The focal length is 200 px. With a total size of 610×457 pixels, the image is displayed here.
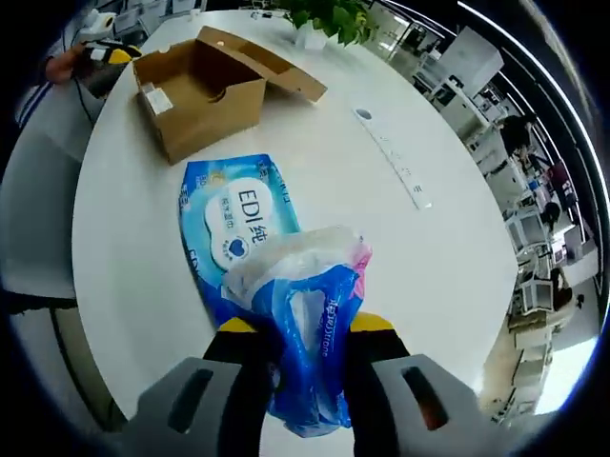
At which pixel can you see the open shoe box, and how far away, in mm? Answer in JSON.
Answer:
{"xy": [196, 91], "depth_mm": 289}

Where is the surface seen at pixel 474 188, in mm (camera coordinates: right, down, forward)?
(554, -122, 481)

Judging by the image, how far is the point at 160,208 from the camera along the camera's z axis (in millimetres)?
202

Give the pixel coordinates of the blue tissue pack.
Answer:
(251, 248)

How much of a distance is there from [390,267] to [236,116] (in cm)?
30.6

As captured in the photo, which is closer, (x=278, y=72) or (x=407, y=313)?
(x=407, y=313)

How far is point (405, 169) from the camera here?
0.365 metres

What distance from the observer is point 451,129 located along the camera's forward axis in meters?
0.632

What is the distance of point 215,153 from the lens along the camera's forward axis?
253mm

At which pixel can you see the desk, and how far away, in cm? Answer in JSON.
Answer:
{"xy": [449, 258], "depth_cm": 31.5}

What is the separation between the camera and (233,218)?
0.612ft

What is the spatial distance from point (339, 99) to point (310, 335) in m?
0.479

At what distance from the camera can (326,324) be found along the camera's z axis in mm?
78

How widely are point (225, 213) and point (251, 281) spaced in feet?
0.381

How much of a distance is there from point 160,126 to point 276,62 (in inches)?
12.98

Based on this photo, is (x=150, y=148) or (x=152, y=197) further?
(x=150, y=148)

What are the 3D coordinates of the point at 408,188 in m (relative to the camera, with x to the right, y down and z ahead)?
(0.196, -0.069, 0.344)

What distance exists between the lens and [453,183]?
1.404 feet

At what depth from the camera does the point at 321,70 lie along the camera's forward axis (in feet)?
1.494

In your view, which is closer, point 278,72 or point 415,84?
point 278,72
